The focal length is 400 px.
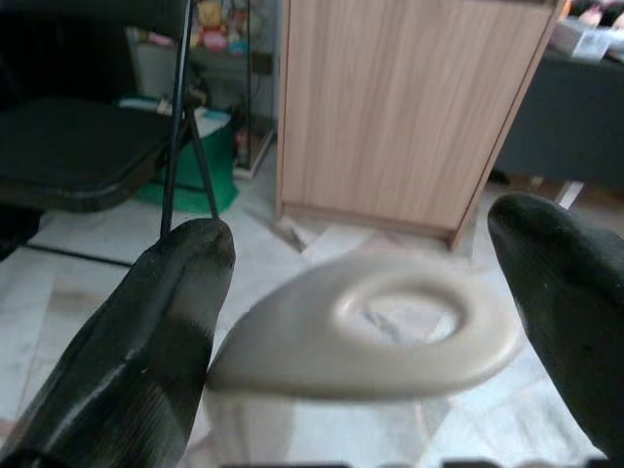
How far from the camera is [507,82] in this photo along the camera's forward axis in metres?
0.871

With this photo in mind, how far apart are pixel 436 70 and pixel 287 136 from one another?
1.280 ft

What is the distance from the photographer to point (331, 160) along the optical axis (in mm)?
1054

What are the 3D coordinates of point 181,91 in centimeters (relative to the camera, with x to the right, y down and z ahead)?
(-25.5, -26.3, 75.5)

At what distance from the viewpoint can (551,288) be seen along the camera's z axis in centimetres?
7.5

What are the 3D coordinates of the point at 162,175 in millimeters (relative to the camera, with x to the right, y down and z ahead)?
(-318, -109, 823)

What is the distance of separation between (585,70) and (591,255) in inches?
45.67

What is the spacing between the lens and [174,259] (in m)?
0.073

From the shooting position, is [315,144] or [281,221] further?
[281,221]

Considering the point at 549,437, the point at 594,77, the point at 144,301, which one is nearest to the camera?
the point at 144,301

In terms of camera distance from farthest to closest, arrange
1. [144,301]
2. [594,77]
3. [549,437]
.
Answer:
[594,77] → [549,437] → [144,301]

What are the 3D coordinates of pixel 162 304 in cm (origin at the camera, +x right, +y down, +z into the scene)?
(-2.5, 1.2, 6.3)

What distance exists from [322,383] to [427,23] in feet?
2.990

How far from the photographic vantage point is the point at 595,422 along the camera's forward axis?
0.068 m

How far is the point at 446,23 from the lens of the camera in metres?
0.821

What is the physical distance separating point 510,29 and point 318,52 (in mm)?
404

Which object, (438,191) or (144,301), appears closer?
(144,301)

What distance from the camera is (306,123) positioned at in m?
0.998

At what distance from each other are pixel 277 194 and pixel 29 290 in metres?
0.655

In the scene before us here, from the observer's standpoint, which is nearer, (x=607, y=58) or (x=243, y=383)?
(x=243, y=383)

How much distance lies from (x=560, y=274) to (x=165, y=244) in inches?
3.09

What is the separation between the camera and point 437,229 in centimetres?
116.4

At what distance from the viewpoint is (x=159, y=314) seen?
6.2cm
